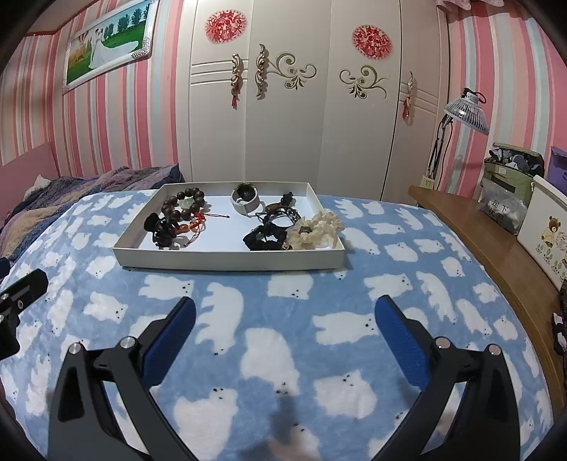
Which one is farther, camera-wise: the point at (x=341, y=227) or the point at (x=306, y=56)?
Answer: point at (x=306, y=56)
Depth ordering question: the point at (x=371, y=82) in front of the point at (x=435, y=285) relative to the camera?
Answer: No.
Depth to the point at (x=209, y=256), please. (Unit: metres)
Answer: 0.259
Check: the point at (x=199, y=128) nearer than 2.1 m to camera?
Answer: Yes.
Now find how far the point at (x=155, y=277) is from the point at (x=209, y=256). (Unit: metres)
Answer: 0.087
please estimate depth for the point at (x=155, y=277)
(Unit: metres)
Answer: 0.253
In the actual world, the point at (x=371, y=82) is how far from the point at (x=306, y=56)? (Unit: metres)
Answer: 0.361
